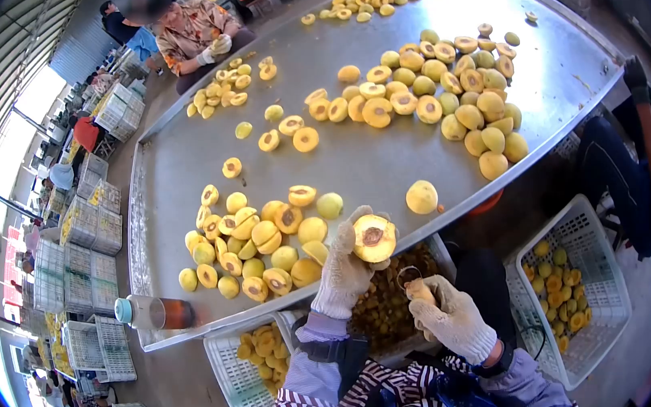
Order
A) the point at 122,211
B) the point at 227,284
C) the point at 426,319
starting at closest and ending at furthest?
1. the point at 426,319
2. the point at 227,284
3. the point at 122,211

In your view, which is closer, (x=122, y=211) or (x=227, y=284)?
(x=227, y=284)

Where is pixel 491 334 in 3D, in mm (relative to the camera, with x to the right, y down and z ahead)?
(206, 165, 226)

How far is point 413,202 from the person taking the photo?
19.17 inches

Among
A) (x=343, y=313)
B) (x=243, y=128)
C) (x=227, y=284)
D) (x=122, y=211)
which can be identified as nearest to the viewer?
(x=343, y=313)

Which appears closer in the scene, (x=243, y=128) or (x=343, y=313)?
(x=343, y=313)

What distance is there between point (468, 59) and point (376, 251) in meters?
0.60

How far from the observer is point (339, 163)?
1.990 ft

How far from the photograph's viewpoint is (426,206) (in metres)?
0.48

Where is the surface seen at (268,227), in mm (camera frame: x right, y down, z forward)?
(-130, 56, 557)

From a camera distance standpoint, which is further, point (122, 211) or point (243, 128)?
point (122, 211)

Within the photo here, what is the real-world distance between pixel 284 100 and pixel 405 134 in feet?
1.39

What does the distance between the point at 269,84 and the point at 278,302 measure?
76.1cm

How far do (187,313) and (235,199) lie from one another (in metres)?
0.39

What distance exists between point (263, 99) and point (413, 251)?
73.3cm

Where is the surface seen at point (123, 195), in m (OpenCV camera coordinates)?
(-2.016, -0.068, 1.869)

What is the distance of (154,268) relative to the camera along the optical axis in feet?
2.50

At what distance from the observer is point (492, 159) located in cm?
44.2

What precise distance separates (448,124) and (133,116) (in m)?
3.31

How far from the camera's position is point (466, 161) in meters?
0.51

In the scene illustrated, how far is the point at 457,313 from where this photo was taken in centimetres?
24.0

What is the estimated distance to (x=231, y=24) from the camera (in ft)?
3.32

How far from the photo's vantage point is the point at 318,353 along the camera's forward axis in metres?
0.32
